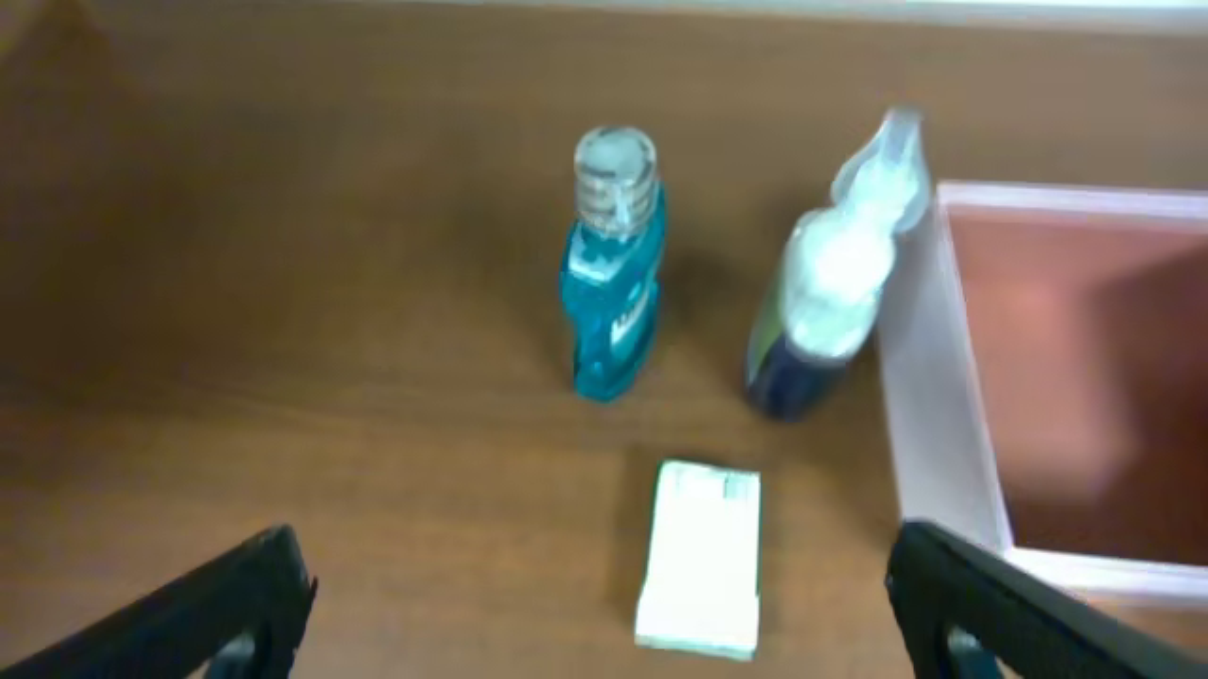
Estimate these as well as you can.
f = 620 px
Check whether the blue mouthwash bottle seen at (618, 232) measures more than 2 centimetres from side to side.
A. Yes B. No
A
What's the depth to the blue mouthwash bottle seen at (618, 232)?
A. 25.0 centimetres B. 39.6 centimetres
A
